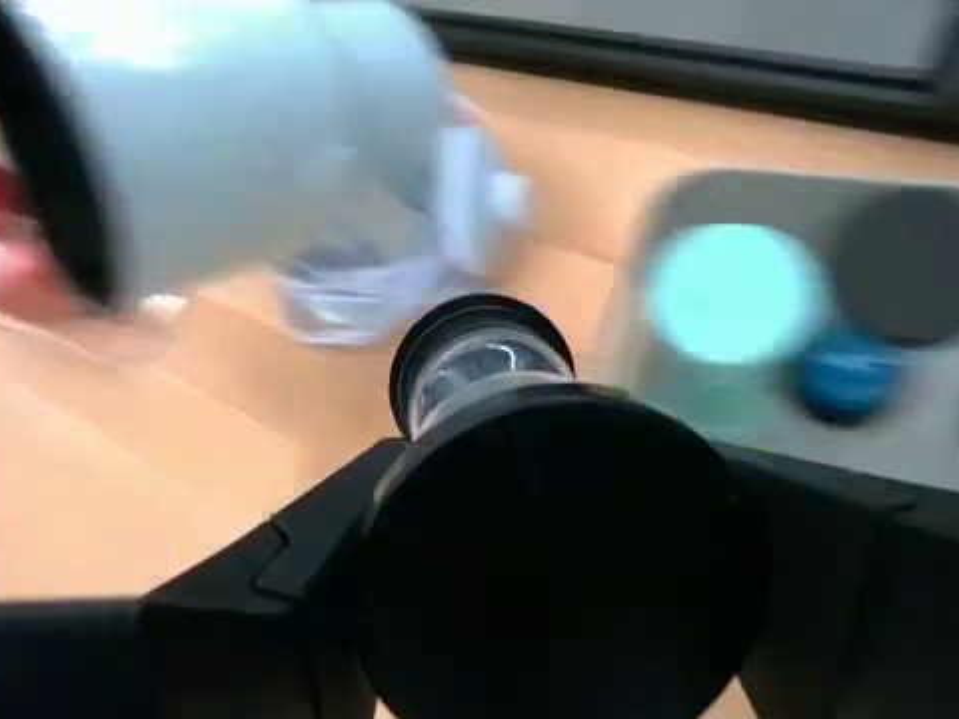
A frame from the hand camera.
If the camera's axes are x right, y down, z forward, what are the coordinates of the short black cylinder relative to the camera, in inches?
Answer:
[0.3, 0.8, 2.7]
